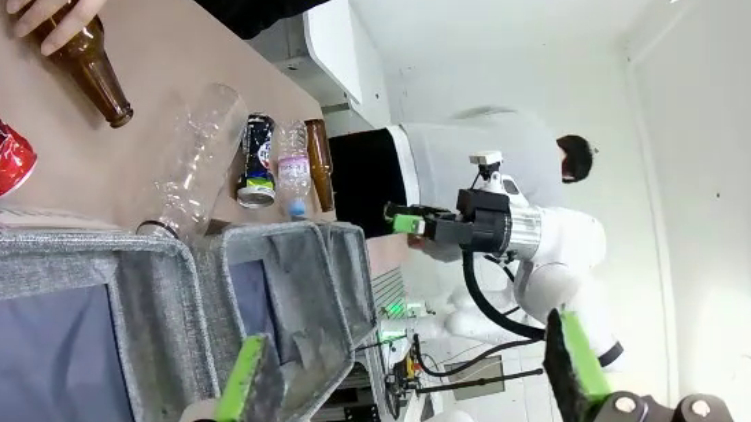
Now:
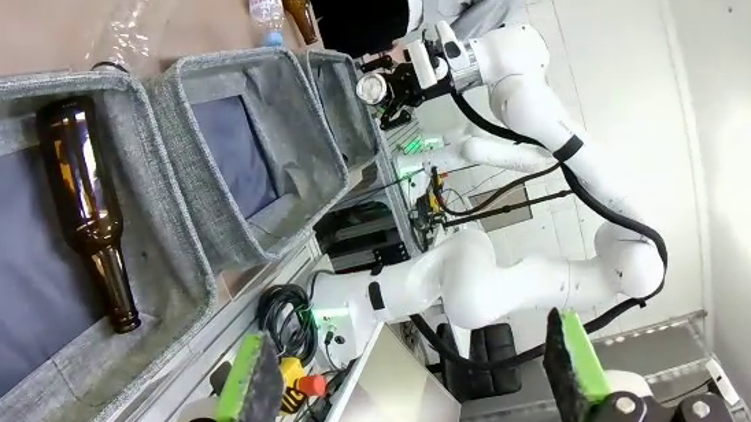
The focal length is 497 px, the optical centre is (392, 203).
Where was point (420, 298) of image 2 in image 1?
out of view
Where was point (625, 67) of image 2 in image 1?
[610, 248]
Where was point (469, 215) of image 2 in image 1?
[443, 384]
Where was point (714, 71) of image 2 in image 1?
[697, 255]
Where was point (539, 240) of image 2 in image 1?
[509, 413]
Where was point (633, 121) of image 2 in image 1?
[613, 301]
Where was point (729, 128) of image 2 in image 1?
[708, 310]
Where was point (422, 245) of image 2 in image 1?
[394, 410]
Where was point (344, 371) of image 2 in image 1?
out of view
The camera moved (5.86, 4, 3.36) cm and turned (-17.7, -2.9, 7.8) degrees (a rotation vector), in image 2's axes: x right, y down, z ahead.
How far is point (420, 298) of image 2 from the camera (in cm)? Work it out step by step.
In image 1: out of view, so can't triangulate
Depth: about 97.4 cm
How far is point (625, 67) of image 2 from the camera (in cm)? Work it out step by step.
In image 1: (610, 248)
Lens distortion: too large to triangulate
Depth: about 307.0 cm
